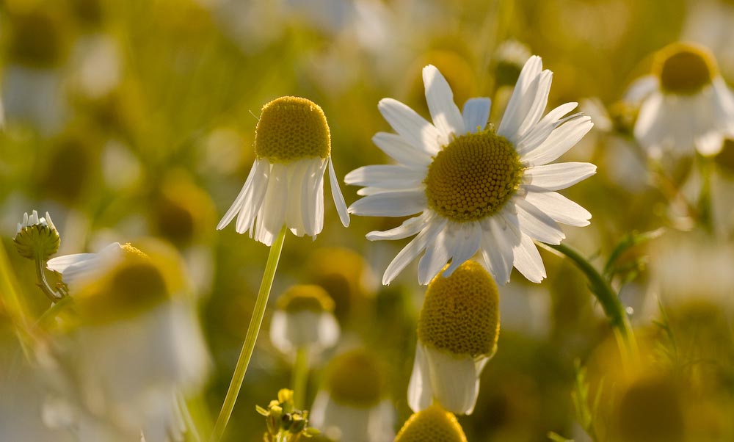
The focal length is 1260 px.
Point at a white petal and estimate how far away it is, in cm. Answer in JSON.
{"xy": [520, 99], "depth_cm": 11.9}
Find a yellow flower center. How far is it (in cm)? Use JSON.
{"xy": [473, 177], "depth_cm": 11.9}
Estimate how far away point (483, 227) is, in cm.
11.8
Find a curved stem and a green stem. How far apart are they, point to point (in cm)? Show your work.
Curved stem: at (604, 300), depth ≈ 11.3 cm
Green stem: at (249, 338), depth ≈ 10.3 cm
Gap in the image plane ≈ 3.1 cm
Depth gap = 11.3 - 10.3 = 1.0 cm
Distance = √(gap in the image plane² + depth gap²) = √(3.1² + 1.0²) = 3.3 cm
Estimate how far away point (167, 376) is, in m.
0.095
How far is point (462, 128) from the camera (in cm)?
12.5
